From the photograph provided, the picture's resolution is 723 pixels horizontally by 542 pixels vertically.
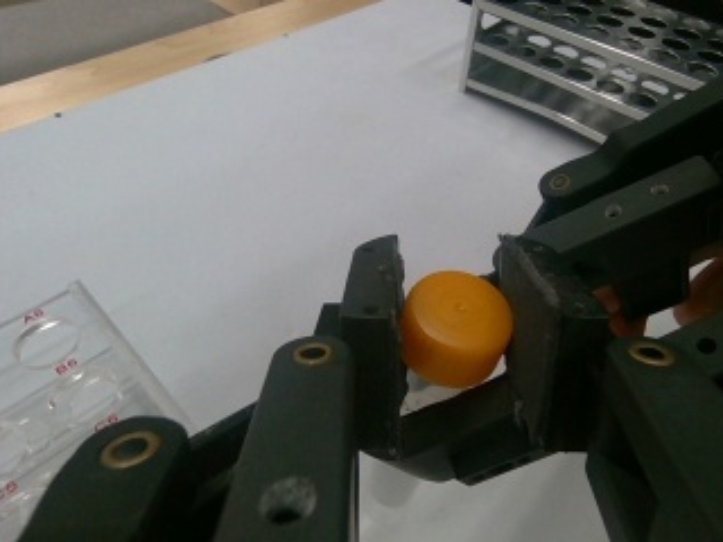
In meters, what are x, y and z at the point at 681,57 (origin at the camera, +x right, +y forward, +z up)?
(0.202, 0.292, 0.135)

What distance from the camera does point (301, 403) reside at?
0.208 feet

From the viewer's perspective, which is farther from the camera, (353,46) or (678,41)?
(353,46)

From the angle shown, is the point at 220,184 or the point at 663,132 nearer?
the point at 663,132

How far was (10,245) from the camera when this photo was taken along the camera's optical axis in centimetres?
27.4

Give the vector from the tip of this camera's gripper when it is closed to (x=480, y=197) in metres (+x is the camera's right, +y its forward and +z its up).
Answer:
(0.058, 0.200, 0.049)

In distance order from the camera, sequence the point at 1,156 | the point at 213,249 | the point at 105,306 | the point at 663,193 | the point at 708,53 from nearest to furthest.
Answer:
the point at 663,193 < the point at 105,306 < the point at 213,249 < the point at 708,53 < the point at 1,156

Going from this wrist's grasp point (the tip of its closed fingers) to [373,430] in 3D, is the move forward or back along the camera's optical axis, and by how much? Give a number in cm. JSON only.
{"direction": "back", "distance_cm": 2.7}

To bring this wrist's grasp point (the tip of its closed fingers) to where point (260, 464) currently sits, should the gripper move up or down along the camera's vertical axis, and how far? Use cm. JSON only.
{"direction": "down", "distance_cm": 1.9}

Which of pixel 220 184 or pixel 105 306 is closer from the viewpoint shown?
pixel 105 306

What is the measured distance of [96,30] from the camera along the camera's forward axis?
1.939 meters

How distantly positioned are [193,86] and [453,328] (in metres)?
0.359

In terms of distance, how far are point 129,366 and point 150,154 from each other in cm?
21.9

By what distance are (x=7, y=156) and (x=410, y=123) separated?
26.3 centimetres

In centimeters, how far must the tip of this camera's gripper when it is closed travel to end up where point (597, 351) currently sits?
4.2

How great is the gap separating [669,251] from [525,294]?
0.170 feet

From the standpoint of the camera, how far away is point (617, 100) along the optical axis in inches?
12.46

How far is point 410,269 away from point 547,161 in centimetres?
14.9

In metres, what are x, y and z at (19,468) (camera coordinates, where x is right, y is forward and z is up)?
(-0.087, 0.131, -0.050)

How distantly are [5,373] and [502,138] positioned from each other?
12.57 inches

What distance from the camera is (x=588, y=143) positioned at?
35.5 centimetres

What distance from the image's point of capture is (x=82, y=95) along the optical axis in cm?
40.8

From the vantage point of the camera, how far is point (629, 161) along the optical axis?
0.118 meters

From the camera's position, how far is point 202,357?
0.232 metres

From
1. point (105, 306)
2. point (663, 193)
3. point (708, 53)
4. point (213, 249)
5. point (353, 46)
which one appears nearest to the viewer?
point (663, 193)

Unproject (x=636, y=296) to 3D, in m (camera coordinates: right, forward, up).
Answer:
(0.074, 0.126, -0.007)

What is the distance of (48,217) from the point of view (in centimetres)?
28.8
